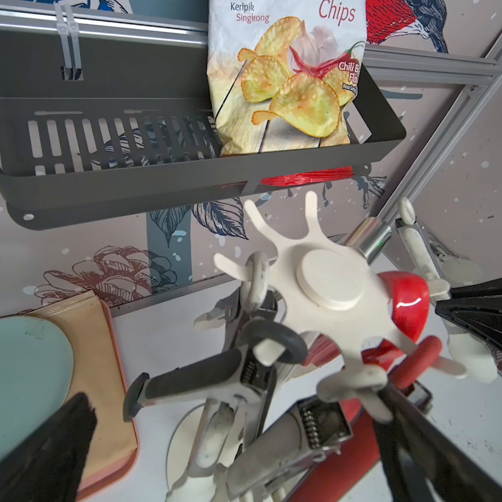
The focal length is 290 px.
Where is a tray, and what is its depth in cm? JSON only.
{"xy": [78, 114], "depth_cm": 26.4}
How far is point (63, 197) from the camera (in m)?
0.196
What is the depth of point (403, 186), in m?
0.746
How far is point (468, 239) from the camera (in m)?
0.658
